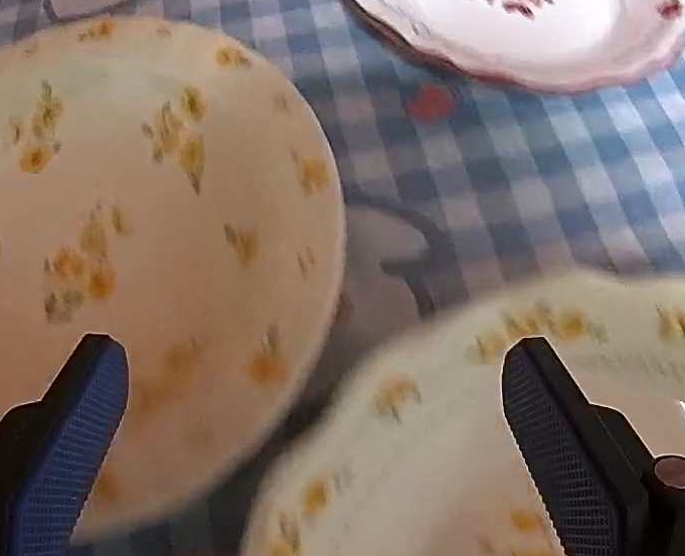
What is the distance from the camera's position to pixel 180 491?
0.162m

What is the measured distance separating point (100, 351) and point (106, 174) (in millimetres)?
146

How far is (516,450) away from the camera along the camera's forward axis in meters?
0.187

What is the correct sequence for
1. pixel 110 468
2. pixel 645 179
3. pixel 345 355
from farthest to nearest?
1. pixel 645 179
2. pixel 345 355
3. pixel 110 468

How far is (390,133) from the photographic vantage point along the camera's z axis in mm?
244

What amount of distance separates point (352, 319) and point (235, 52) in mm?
108

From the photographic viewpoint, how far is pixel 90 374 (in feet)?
0.320

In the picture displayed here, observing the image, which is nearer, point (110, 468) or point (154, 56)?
point (110, 468)

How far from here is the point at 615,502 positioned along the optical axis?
0.074 metres

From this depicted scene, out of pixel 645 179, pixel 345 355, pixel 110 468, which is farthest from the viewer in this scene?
pixel 645 179

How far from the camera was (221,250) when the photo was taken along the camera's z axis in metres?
0.211

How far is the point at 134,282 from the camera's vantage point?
0.215m

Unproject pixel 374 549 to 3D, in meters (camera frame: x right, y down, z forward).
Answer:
(0.010, 0.082, 0.174)

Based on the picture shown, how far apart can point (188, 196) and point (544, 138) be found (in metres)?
0.144

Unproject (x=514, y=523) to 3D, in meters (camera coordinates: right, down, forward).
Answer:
(0.054, 0.078, 0.180)

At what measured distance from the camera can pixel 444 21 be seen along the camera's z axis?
256mm

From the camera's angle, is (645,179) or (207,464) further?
(645,179)

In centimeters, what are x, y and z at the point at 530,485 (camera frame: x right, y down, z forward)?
(6.0, 6.7, 18.4)

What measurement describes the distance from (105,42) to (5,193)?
7.6cm

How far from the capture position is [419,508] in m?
0.180

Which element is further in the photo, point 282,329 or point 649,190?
point 649,190

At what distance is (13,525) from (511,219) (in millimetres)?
199

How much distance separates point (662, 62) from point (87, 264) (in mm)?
238
